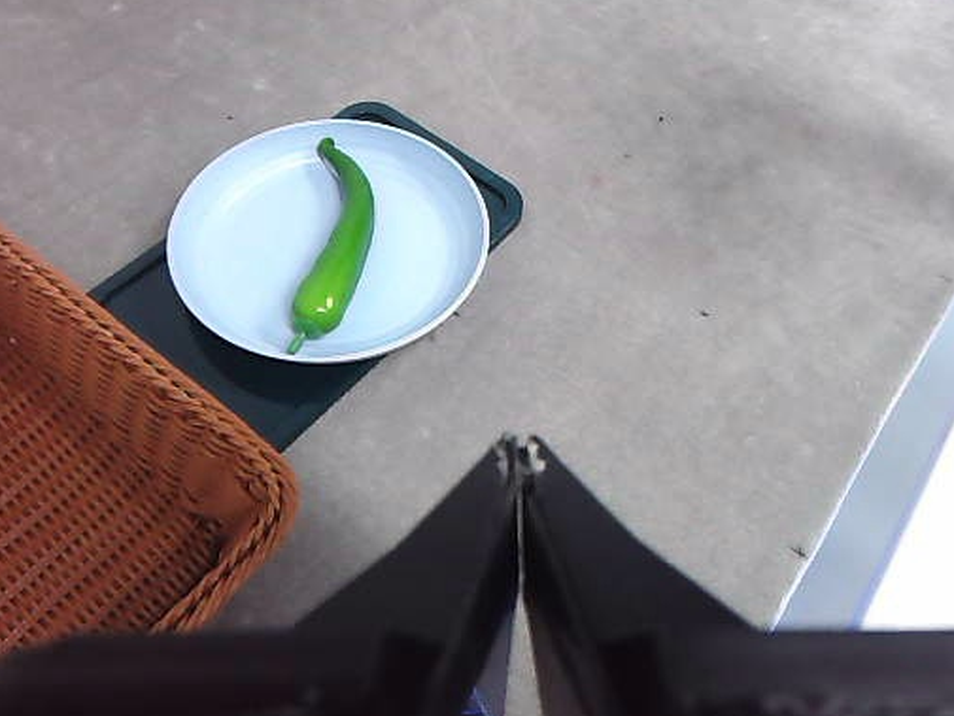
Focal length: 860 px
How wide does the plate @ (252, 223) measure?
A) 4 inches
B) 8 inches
B) 8 inches
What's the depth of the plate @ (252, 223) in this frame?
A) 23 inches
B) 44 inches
A) 23 inches
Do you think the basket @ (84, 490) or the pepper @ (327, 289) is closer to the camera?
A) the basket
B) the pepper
A) the basket
